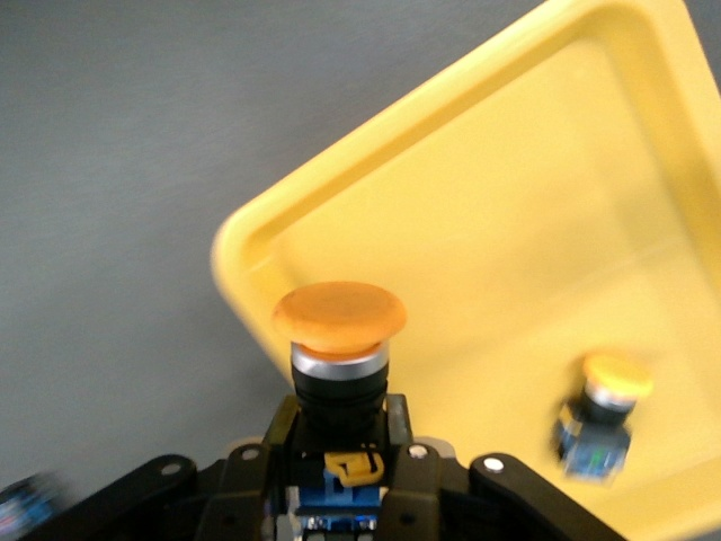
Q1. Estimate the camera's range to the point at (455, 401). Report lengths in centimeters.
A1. 29.7 centimeters.

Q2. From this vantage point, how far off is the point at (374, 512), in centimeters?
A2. 12.1 centimeters.

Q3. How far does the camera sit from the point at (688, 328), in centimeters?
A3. 27.2 centimeters.

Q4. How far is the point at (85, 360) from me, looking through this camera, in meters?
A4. 0.305 meters.

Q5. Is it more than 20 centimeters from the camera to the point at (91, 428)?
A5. Yes.

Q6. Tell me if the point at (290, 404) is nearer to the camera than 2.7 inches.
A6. No.

